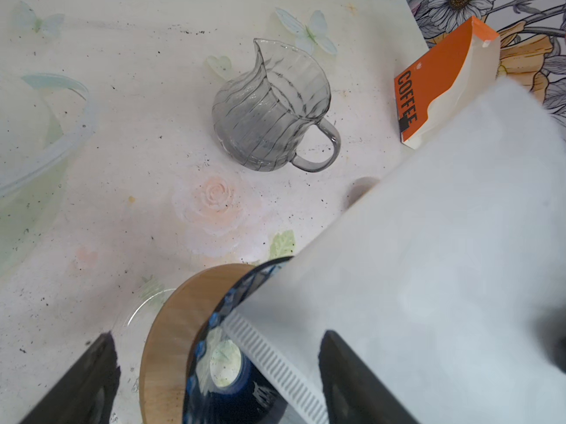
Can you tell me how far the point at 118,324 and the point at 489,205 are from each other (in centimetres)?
24.7

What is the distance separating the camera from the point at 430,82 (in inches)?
19.25

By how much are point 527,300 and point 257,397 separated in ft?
0.400

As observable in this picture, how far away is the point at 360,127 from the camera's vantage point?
47.3 centimetres

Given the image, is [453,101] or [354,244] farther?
[453,101]

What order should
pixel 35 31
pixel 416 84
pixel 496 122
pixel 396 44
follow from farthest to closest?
pixel 396 44, pixel 416 84, pixel 35 31, pixel 496 122

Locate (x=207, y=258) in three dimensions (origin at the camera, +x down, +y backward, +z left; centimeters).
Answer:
(4.3, -28.3, 7.6)

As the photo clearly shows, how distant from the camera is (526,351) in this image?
0.111 meters

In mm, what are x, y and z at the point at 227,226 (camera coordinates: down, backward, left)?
(14, -303, 61)

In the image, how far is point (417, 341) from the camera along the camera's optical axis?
0.370 ft

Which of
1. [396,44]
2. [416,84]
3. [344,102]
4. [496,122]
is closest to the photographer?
[496,122]

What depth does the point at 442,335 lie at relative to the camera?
0.112 m

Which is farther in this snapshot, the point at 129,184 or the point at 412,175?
the point at 129,184

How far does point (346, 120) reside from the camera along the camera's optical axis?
18.00 inches

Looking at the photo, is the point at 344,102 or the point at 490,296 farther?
the point at 344,102

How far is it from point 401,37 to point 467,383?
0.651 meters

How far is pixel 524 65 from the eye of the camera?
25.07 inches

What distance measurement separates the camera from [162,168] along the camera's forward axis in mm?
274

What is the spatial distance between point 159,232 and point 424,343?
0.720 ft

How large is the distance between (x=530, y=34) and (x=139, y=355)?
797 millimetres

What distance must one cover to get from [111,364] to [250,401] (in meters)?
0.098

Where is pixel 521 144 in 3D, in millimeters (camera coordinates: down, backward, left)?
(-19, -100, -67)

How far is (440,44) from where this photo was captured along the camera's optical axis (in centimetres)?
48.8
